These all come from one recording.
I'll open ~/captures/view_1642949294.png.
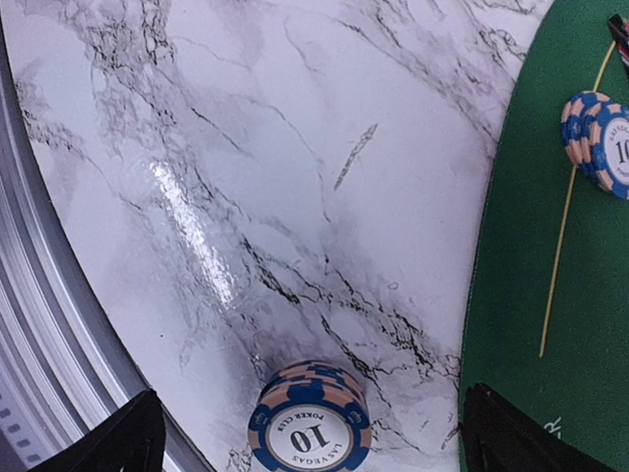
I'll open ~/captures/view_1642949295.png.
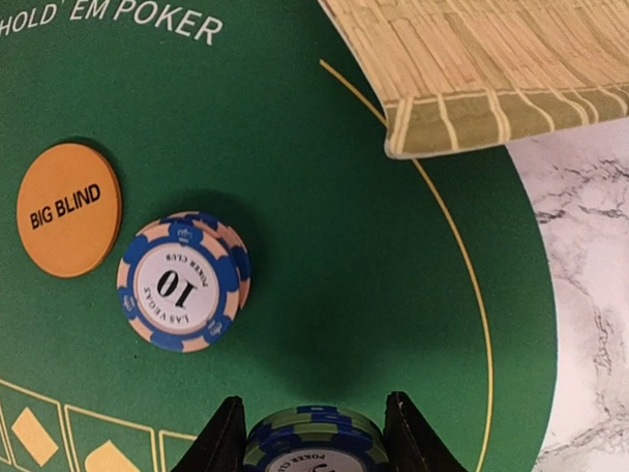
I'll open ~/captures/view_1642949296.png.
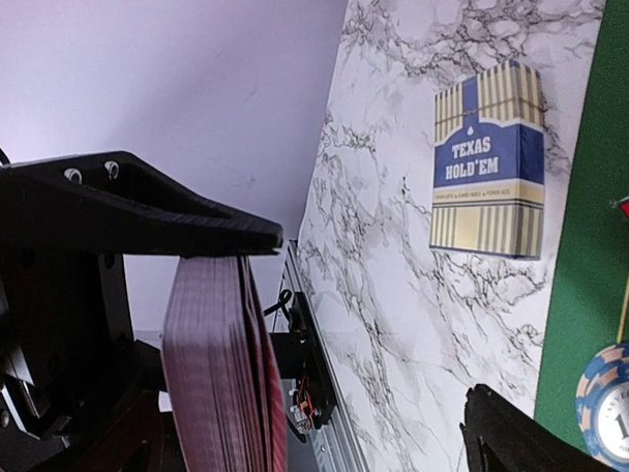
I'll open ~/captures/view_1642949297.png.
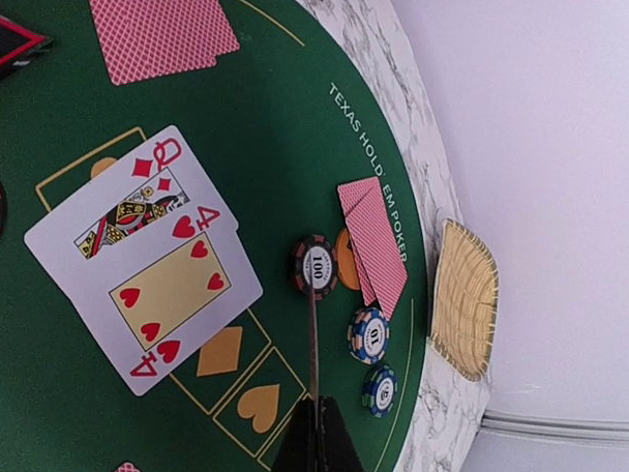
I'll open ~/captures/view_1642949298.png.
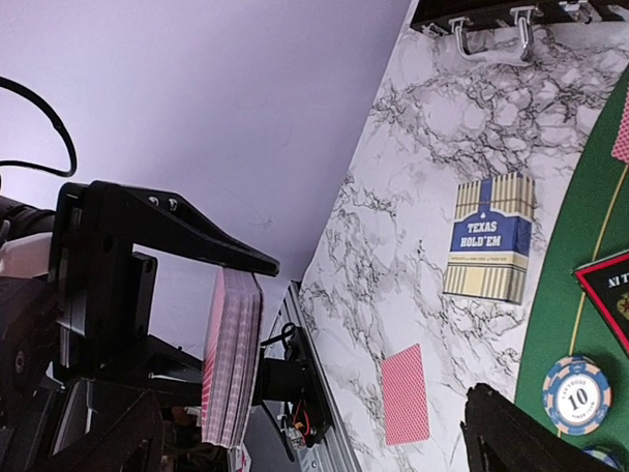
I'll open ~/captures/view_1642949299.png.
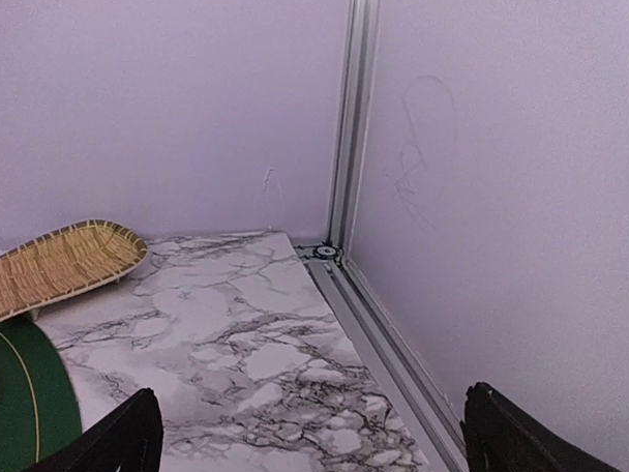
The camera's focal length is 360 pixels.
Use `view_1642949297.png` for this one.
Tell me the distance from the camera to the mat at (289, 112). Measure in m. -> About 0.216 metres from the camera.
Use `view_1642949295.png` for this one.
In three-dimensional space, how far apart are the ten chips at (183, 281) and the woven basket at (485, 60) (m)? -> It comes to 0.116 metres.
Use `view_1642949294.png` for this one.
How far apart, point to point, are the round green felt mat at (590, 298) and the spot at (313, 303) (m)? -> I get 0.121 metres.
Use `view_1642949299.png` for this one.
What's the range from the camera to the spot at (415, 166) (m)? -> Looks like 0.359 metres.
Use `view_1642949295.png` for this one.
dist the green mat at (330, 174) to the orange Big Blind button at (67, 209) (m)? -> Somewhere around 0.095 metres.
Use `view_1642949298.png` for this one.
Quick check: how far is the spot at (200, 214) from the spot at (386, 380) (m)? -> I'd say 0.251 metres.
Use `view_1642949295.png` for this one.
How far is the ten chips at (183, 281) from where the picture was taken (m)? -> Depth: 0.101 metres.
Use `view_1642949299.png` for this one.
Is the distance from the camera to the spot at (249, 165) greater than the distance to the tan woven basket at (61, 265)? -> yes
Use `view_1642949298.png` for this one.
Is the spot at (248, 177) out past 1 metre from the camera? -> no
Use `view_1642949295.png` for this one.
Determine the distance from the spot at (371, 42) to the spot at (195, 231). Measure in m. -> I'd say 0.075 metres.
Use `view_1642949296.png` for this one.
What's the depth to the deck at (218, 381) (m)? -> Its depth is about 0.055 metres.
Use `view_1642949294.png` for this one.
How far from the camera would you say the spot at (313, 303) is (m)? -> Maybe 0.129 metres.
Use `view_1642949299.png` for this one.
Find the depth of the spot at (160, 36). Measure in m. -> It's 0.367 metres away.
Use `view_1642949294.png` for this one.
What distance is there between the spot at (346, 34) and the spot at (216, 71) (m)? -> Estimated: 0.052 metres.
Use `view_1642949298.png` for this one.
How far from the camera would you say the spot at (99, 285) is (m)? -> Its depth is about 0.139 metres.
